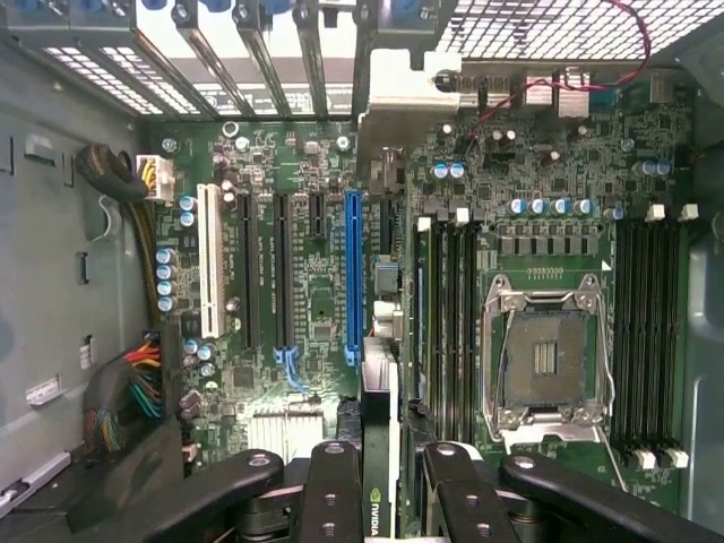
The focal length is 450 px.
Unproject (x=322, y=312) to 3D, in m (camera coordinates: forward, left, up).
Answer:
(0.264, 0.023, -0.021)

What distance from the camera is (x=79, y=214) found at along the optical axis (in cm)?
19.9

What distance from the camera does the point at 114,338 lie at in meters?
0.226

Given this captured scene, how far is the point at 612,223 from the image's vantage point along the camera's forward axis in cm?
26.8

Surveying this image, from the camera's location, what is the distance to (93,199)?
0.685ft

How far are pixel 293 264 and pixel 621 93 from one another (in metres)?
0.217

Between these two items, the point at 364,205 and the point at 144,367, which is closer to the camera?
the point at 144,367

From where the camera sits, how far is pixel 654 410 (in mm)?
273

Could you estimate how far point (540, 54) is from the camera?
0.218 meters

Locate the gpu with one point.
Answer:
(381, 431)

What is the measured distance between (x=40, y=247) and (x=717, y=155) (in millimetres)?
341

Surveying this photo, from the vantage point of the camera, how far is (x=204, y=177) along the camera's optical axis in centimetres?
25.7

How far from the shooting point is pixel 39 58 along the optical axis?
6.52 inches

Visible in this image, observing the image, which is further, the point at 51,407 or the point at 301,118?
the point at 301,118

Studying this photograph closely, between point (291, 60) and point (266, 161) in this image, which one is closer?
point (291, 60)

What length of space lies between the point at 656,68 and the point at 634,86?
2.0 centimetres

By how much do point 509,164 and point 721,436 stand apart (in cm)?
19.8

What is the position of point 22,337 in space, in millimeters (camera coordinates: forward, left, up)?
(162, 125, -23)
